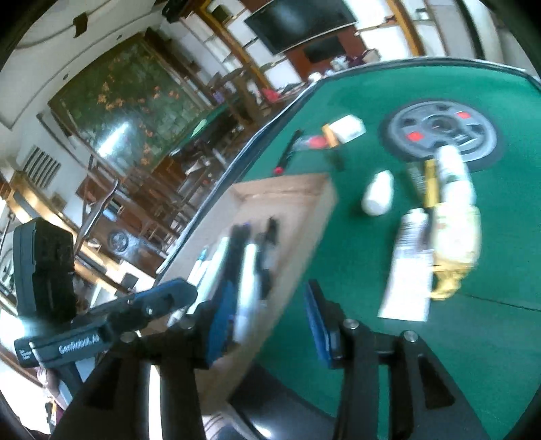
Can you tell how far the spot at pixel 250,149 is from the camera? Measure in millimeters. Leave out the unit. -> 521
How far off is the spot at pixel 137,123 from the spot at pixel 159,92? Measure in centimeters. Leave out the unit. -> 58.5
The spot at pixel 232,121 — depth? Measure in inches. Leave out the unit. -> 68.2
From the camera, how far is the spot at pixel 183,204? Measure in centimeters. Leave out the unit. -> 159.2
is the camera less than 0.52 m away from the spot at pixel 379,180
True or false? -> True
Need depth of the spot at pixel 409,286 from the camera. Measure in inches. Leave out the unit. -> 5.3
